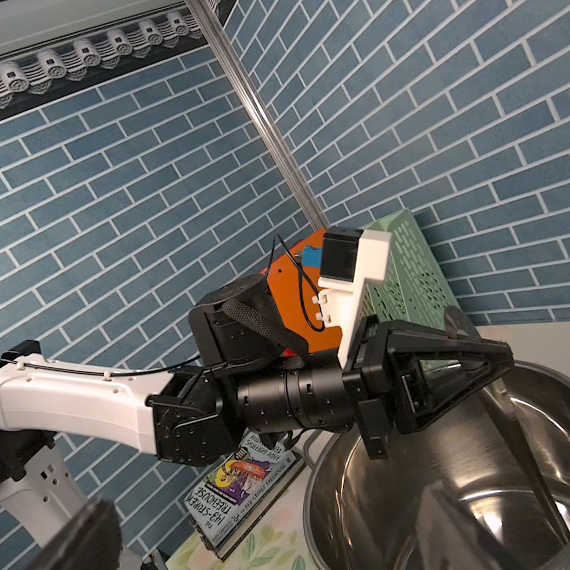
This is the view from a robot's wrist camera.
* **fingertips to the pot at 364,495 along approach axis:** 23.8 cm
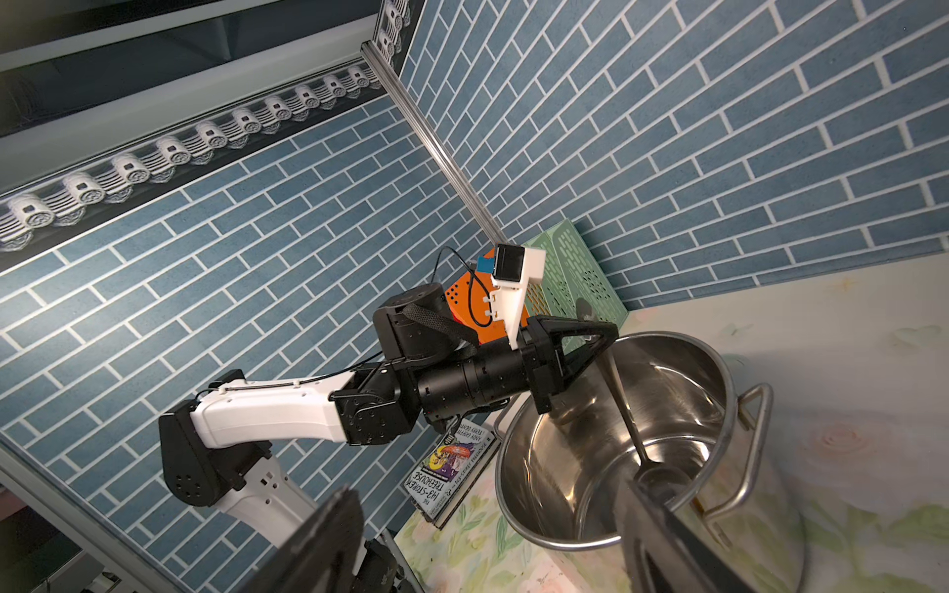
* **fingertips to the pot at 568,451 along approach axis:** 27.7 cm
